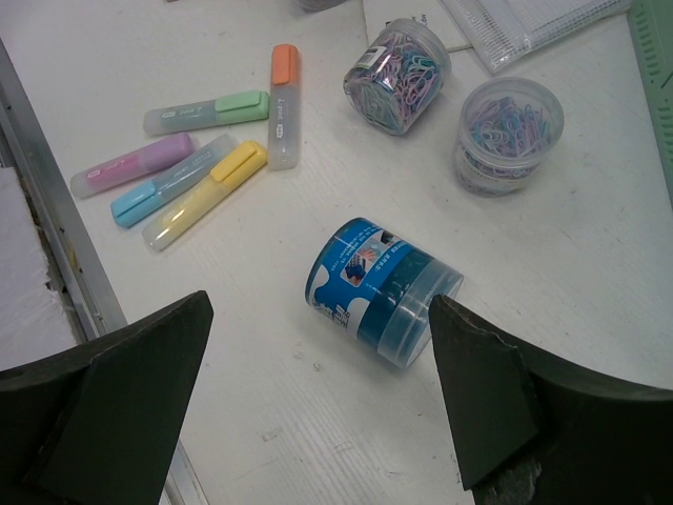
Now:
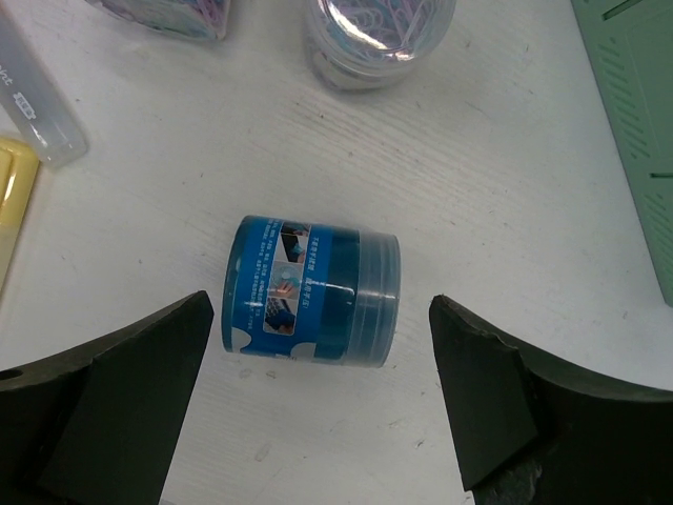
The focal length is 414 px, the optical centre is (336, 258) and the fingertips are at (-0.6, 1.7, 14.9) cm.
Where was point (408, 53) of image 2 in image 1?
[521, 160]
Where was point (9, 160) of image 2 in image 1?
[253, 152]
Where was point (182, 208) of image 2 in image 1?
[326, 220]
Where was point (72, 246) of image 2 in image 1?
[248, 216]
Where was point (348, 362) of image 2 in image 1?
[383, 346]
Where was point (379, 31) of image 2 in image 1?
[503, 147]
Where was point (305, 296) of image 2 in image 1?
[380, 264]
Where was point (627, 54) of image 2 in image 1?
out of view
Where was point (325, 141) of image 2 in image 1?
[441, 216]
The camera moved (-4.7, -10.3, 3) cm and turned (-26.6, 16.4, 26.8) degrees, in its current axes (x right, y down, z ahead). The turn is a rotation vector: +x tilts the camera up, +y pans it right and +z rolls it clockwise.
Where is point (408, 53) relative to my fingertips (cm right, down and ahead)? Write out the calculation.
Same point in image 1: (521, 160)
Lens distortion: small
With the camera's turn undone = (521, 160) rotated by (26.6, -16.4, -26.8) degrees = (300, -134)
Disparity in y = -134 - 53 = -187 px
Pixels from centre = -134 - 258 = -392 px
Depth = (focal length * move down - pixels from centre * move ahead) / disparity = (414 * (-10.3) - (-392) * 3) / (-187) = (-4264.2 - (-1176)) / (-187) = -3088.2 / (-187) = 16.5 cm
Right of the camera = (x - centre x) * depth / focal length = (408 - 336) * 16.5 / 414 = 2.9 cm
Down from the camera = (y - centre y) * depth / focal length = (53 - 258) * 16.5 / 414 = -8.2 cm
Offset = (right, down, depth) - fingertips = (2.9, -8.2, 16.5) - (-0.6, 1.7, 14.9) = (3.5, -9.9, 1.6) cm
Between the fingers? no
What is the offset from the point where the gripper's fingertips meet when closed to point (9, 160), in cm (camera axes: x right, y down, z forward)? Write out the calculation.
Same point in image 1: (253, 152)
Lens distortion: small
With the camera's turn undone = (253, 152) rotated by (26.6, -16.4, -26.8) degrees = (-37, -17)
Disparity in y = -17 - 160 = -177 px
Pixels from centre = -17 - 258 = -275 px
Depth = (focal length * move down - pixels from centre * move ahead) / disparity = (414 * (-10.3) - (-275) * 3) / (-177) = (-4264.2 - (-825)) / (-177) = -3439.2 / (-177) = 19.4 cm
Right of the camera: about -15.6 cm
Down from the camera: about -4.7 cm
Offset = (right, down, depth) - fingertips = (-15.6, -4.7, 19.4) - (-0.6, 1.7, 14.9) = (-15.0, -6.4, 4.5) cm
Between the fingers? no
